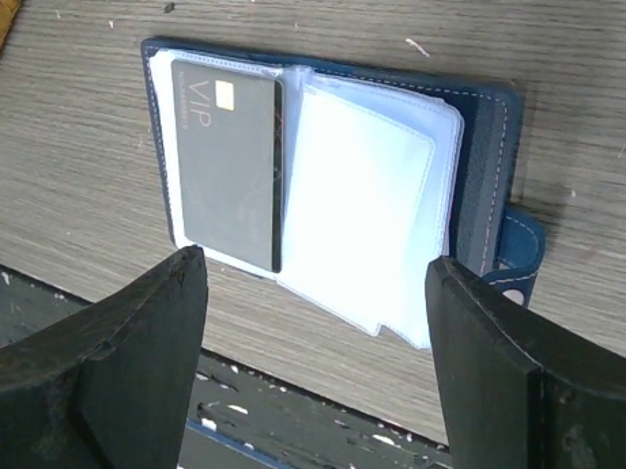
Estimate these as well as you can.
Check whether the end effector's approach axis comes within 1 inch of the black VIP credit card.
no
